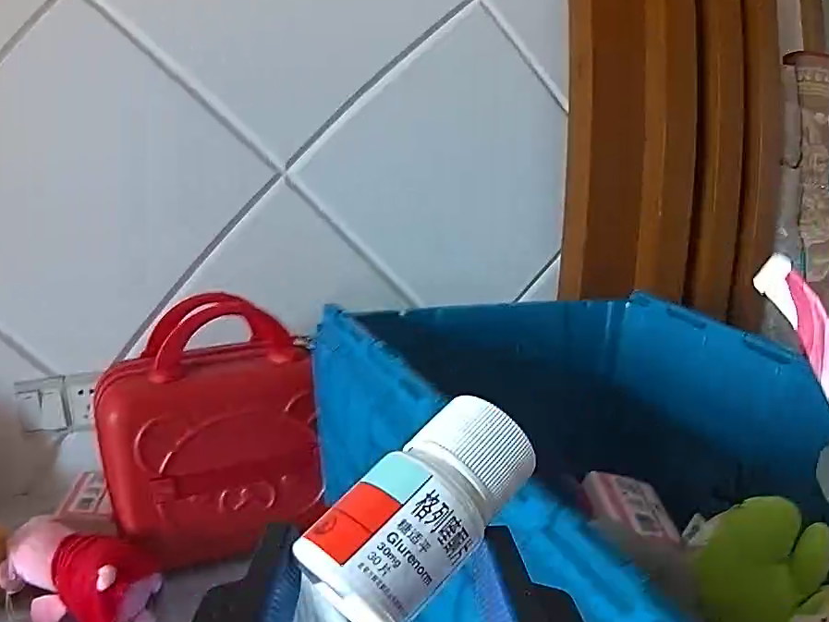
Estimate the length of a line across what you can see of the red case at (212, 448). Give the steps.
Actual span ≈ 29.4 cm
Edge pixels: (185, 299), (232, 556)
Span in the image = √((232 − 185)² + (556 − 299)²) = 261 px
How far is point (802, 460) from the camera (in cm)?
42.0
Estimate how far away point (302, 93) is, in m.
0.686
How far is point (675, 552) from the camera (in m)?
0.406
